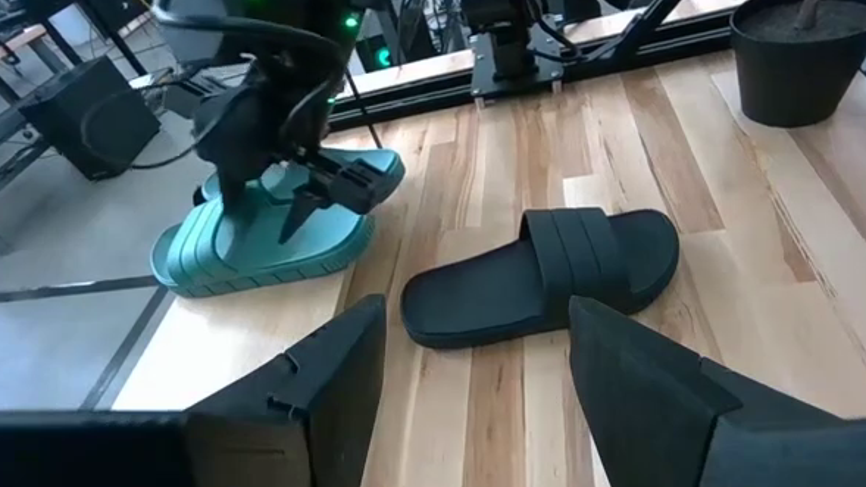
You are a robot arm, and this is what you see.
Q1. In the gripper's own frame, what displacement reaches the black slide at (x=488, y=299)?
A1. Right: 2.9 centimeters; down: 13.2 centimeters; forward: 26.5 centimeters.

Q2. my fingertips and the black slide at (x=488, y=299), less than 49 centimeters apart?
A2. Yep.

